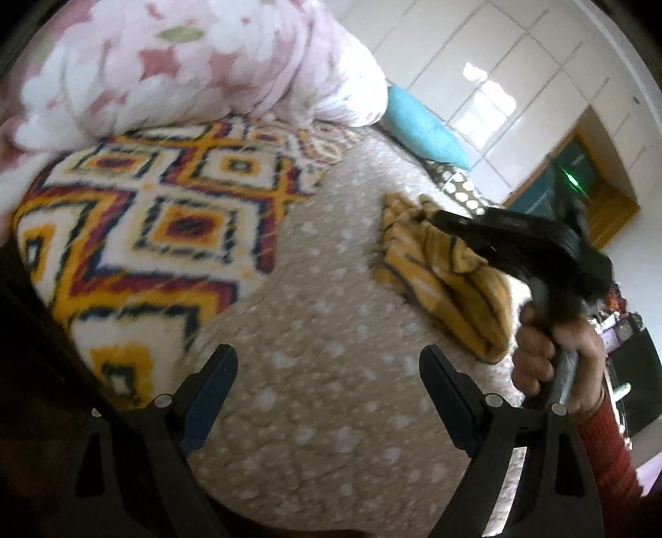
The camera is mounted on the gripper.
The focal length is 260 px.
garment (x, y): <447, 282>
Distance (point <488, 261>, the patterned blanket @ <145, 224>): 13.1 inches
